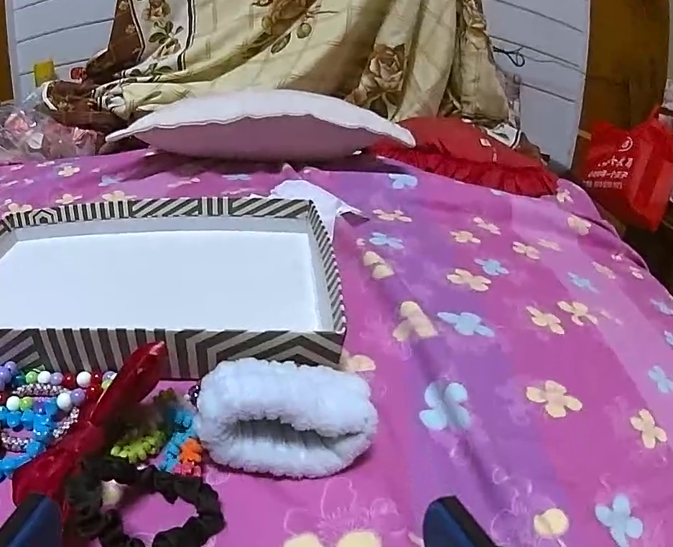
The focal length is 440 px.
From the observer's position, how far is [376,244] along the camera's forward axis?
45.0 centimetres

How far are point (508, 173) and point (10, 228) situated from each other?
2.413ft

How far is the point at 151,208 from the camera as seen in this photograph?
412 millimetres

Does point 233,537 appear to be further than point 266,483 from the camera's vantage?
No

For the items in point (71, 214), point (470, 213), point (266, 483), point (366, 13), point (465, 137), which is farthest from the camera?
point (366, 13)

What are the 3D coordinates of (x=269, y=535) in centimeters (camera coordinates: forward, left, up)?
(16.1, 2.5, -11.1)

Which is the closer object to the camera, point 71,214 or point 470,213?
point 71,214

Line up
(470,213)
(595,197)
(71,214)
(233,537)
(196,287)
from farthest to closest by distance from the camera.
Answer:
(595,197) → (470,213) → (71,214) → (196,287) → (233,537)

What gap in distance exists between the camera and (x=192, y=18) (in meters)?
0.987

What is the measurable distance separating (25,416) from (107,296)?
0.454 feet

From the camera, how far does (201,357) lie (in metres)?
0.231

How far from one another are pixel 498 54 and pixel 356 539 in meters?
1.288

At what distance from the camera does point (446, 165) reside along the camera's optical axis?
28.94 inches

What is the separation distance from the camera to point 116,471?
0.149 meters

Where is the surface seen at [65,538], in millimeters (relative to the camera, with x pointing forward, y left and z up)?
(137, 115, -112)

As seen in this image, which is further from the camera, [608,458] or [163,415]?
[608,458]

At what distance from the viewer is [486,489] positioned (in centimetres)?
19.4

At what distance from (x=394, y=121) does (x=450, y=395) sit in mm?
931

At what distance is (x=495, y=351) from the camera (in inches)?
12.25

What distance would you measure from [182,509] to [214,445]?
34mm

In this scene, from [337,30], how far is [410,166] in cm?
39.9

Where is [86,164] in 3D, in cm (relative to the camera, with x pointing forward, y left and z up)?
(70.3, 44.0, 22.4)

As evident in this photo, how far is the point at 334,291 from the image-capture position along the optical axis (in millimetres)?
291
